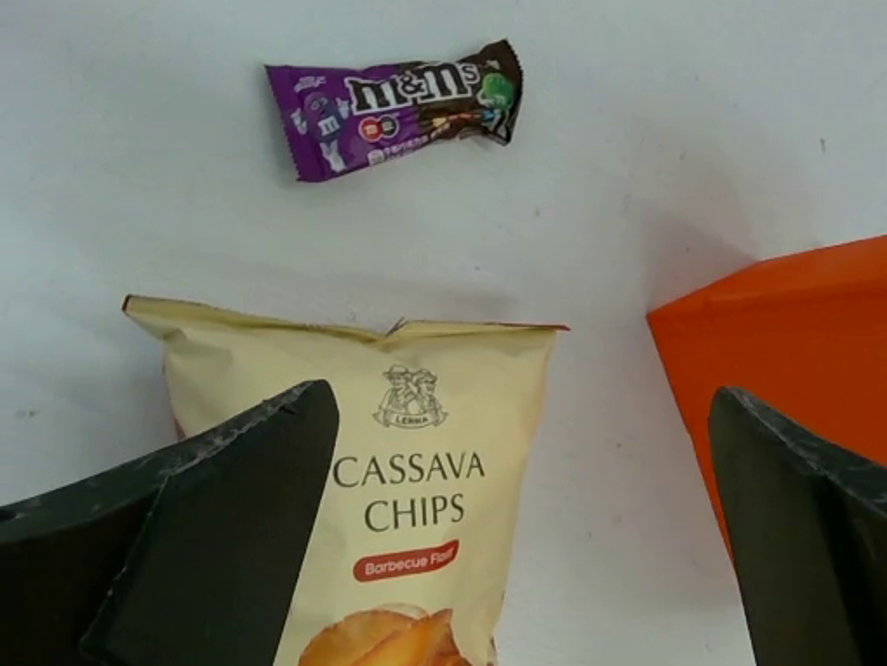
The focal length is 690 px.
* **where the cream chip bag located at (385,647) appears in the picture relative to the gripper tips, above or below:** below
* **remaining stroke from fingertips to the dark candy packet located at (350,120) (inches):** 8.3
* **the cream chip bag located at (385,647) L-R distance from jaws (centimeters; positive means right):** -5.3
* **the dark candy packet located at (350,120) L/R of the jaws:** left
